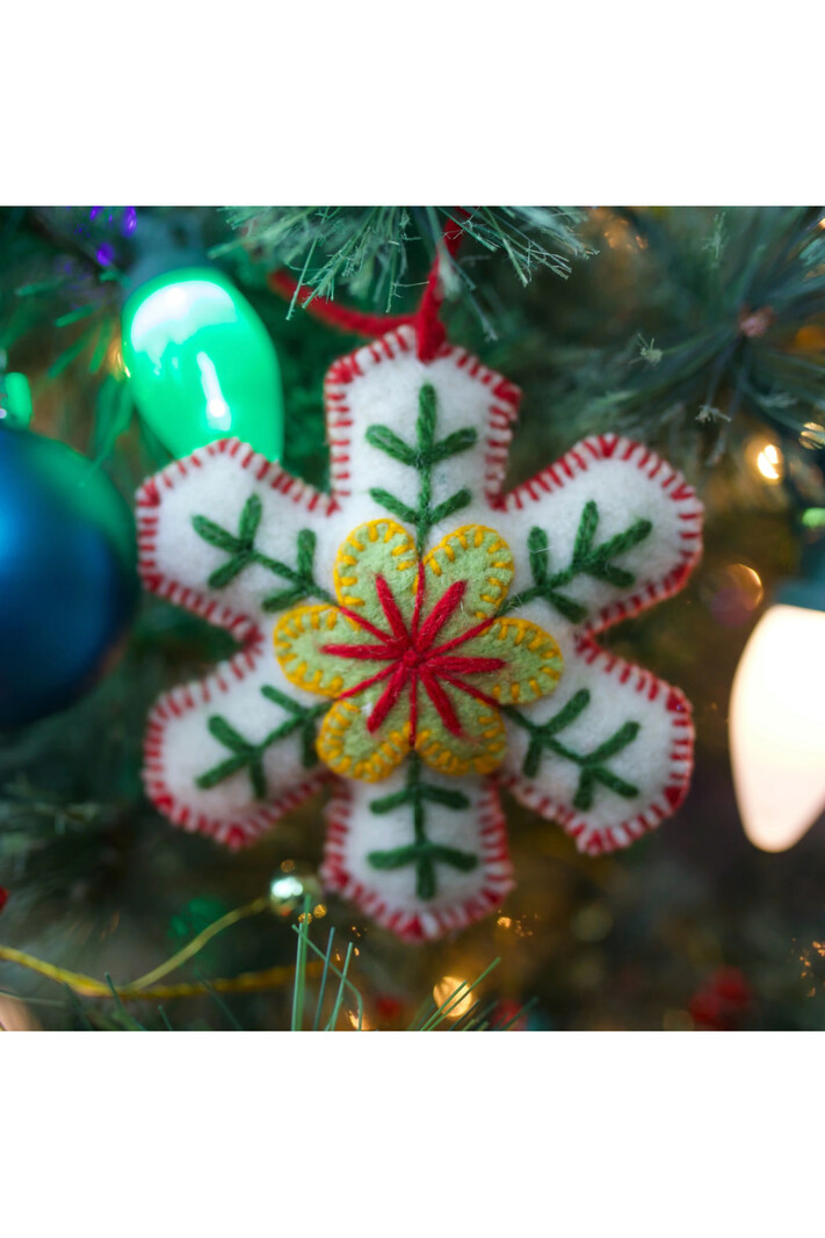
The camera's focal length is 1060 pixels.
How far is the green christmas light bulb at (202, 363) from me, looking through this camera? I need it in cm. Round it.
19 cm
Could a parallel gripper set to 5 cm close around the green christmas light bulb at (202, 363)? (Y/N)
Y
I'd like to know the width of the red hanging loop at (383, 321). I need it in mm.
29 mm
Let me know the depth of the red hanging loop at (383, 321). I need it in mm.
186 mm
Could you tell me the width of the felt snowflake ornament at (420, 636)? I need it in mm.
94 mm
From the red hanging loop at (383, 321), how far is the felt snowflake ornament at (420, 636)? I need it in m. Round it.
0.06 m
